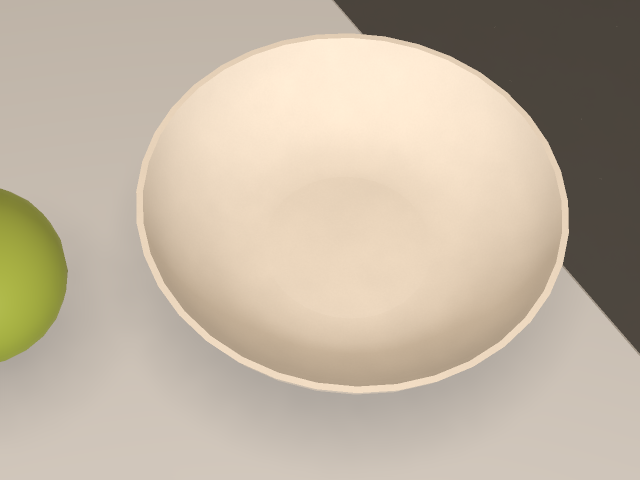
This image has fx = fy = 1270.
How far into the scene is the point at (28, 45), counting from the camera?
Roughly 673 millimetres from the viewpoint.

When you look at this photo, can you tell me which of the two, the bowl near (352, 213) or the point at (486, 53), is positioned farther away from the camera that took it?
That would be the point at (486, 53).

Range to the point at (265, 358)?
The point at (265, 358) sits about 553 millimetres away.

Please compute the straight-line distance between the point at (28, 45) and the bowl near (352, 213).
They're about 200 millimetres apart.

depth of the point at (145, 233)
About 559 millimetres from the camera.

please estimate depth for the point at (611, 137)
About 1783 millimetres.

How much distance separates the camera from the point at (281, 282)?
It's about 596 millimetres away.

I'd like the distance from the camera to the point at (144, 28).
Its depth is about 683 millimetres.

